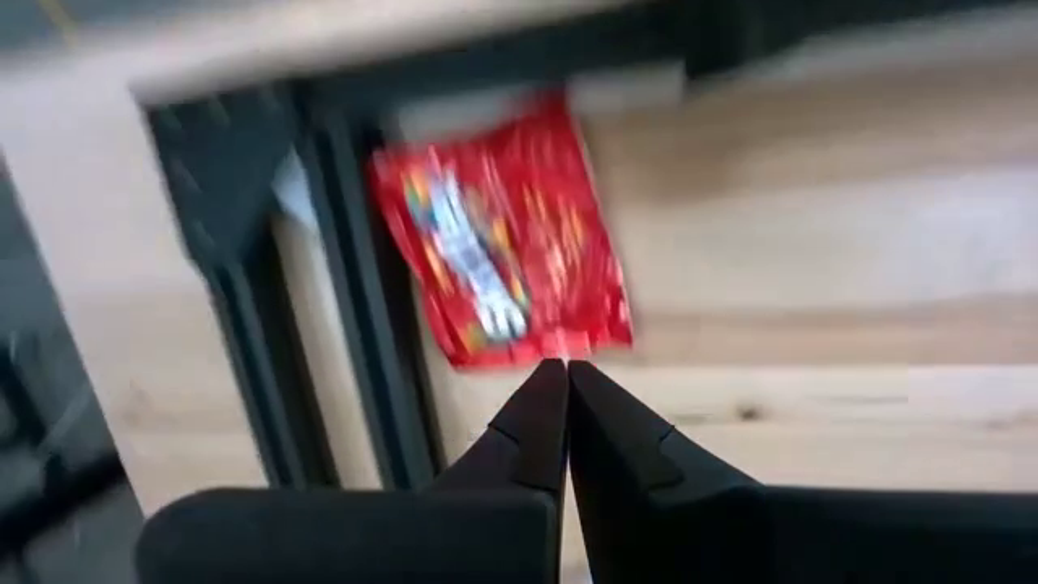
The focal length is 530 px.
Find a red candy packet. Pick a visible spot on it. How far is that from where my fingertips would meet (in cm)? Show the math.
Where the fingertips would meet: at (571, 388), depth ≈ 11.0 cm
Red candy packet: at (488, 203), depth ≈ 16.6 cm
Ahead = object depth - fingertip depth = 16.6 - 11.0 = 5.6 cm
Right of the fingertips ≈ -2.1 cm
Down from the fingertips ≈ -4.8 cm
Straight-line distance = sqrt(ahead^2 + right^2 + down^2) = sqrt(5.6^2 + (-2.1)^2 + (-4.8)^2) = 7.7 cm
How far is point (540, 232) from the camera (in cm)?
16.7
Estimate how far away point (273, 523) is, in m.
0.034
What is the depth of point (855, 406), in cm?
16.6
